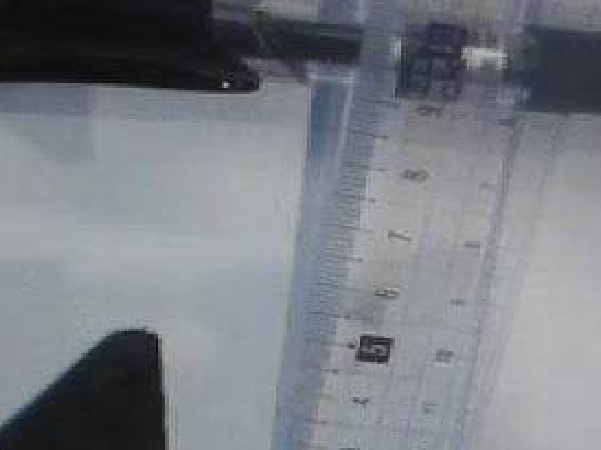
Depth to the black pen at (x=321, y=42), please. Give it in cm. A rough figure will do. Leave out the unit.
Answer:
14
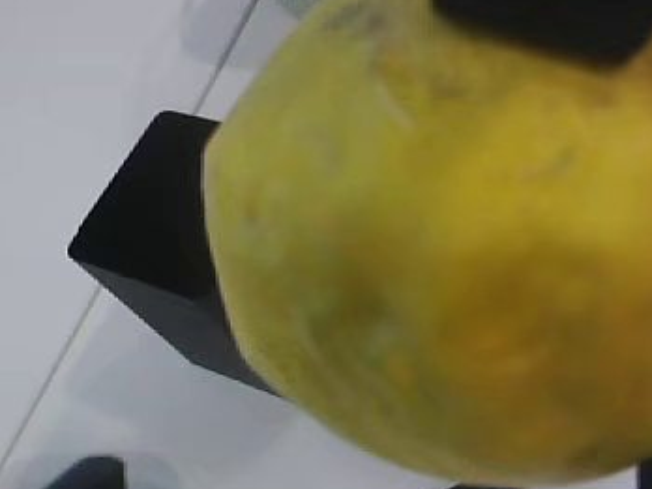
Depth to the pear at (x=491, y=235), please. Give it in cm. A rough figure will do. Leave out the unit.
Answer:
8
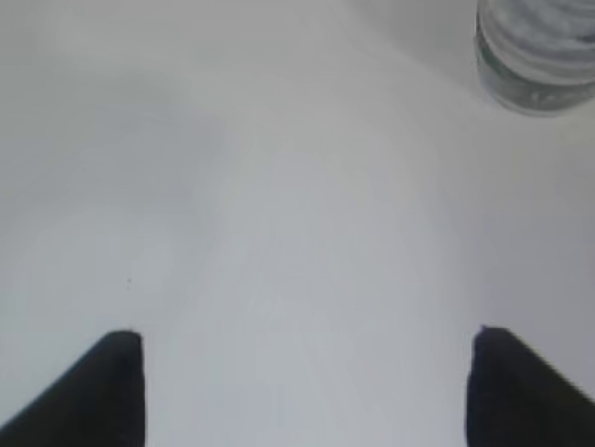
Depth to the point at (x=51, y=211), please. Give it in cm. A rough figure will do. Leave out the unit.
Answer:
41
